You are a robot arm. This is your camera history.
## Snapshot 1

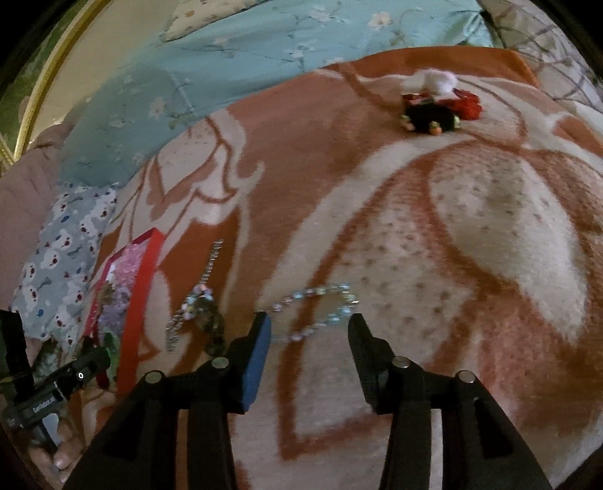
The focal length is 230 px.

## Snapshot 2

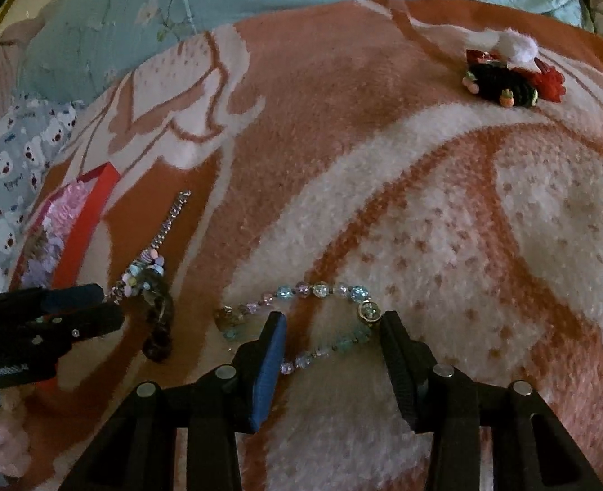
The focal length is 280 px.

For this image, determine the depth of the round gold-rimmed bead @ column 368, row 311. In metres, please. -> 0.118
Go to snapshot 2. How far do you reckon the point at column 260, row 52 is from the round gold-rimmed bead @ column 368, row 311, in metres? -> 0.413
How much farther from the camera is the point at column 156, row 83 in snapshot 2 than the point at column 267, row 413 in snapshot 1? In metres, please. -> 0.274
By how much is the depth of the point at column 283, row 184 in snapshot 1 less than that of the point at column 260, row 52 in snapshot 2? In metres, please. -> 0.063
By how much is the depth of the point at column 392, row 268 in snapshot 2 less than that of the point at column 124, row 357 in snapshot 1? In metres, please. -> 0.089
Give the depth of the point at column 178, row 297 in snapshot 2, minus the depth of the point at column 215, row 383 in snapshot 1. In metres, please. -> 0.110
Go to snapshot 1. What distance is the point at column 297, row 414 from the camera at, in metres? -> 0.123
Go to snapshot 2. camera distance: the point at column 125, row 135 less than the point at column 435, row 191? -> No.
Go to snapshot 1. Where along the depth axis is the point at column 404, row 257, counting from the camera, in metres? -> 0.158
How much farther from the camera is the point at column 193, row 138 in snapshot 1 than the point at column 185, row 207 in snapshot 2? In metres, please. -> 0.196
